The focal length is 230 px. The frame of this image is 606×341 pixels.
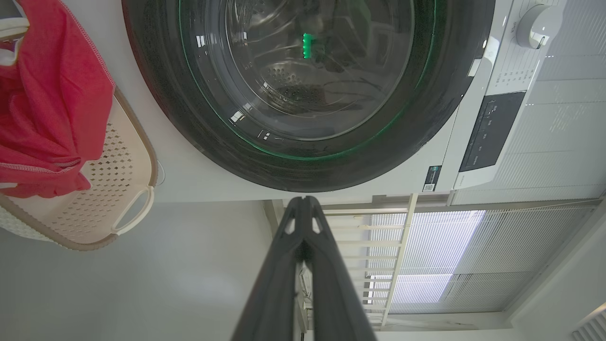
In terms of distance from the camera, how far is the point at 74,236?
333 mm

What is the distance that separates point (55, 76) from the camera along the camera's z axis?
295 mm

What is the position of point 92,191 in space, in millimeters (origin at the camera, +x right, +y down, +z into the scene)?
(-395, 49, 415)

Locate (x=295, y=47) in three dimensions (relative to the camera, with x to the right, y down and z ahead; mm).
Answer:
(-13, -198, 385)

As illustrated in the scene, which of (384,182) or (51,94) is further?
(384,182)

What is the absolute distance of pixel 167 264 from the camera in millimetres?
697

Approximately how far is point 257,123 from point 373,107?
208 mm

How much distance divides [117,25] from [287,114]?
29.5 centimetres

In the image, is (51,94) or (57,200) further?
(57,200)

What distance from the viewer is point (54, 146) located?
28.4 cm

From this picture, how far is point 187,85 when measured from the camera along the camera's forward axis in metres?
0.346

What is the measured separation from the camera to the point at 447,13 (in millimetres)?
278

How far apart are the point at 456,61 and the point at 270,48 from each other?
280 mm

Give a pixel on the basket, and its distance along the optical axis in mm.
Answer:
[119, 189], 420 mm

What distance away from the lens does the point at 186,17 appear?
1.005 ft

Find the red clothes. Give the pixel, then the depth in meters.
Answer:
(52,103), 0.292 meters

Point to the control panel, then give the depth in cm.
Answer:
(493, 130), 42.0 cm

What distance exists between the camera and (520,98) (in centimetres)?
39.0

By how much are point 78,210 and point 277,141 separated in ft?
1.187
